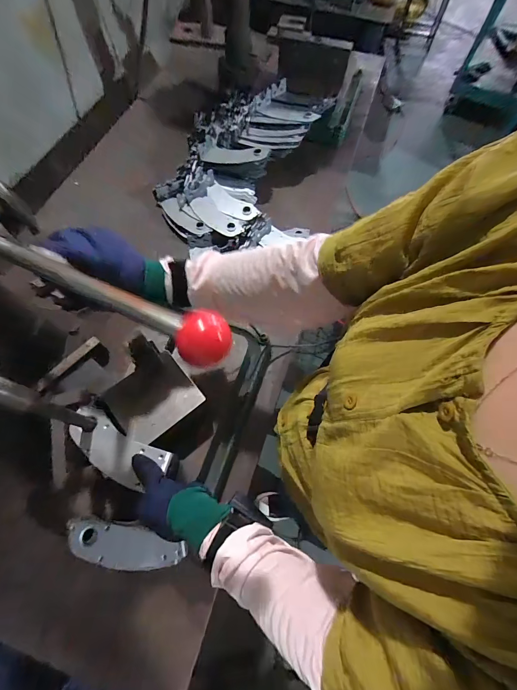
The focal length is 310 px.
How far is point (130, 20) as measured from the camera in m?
1.324

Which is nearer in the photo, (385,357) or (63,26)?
(385,357)

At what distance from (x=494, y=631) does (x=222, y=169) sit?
3.147 feet

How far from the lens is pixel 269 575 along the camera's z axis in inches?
13.37

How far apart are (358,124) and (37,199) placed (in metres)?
1.221

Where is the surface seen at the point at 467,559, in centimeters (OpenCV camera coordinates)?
(11.4, 11.7, 16.7)

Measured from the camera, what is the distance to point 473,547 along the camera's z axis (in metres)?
0.168

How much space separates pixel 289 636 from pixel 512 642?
0.747 ft

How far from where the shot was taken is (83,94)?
142.2 centimetres

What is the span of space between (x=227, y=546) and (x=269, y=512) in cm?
92.0

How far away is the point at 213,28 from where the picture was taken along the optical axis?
1446 mm

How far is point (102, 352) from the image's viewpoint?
58.1 centimetres

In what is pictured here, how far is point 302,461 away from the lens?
386 millimetres

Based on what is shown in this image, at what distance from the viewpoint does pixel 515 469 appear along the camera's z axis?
0.167m

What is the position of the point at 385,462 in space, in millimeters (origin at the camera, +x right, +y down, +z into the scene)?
(91, 83, 218)

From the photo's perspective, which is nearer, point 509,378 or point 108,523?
point 509,378

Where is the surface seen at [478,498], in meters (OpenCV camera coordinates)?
(0.126, 0.088, 0.174)

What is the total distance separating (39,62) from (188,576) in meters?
1.735

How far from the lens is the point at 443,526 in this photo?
0.183m

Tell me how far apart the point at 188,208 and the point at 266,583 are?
0.814m

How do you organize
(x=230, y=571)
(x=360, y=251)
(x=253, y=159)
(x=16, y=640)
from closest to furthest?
1. (x=360, y=251)
2. (x=230, y=571)
3. (x=16, y=640)
4. (x=253, y=159)

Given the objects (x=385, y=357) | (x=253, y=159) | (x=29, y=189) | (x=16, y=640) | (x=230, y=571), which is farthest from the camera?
(x=29, y=189)
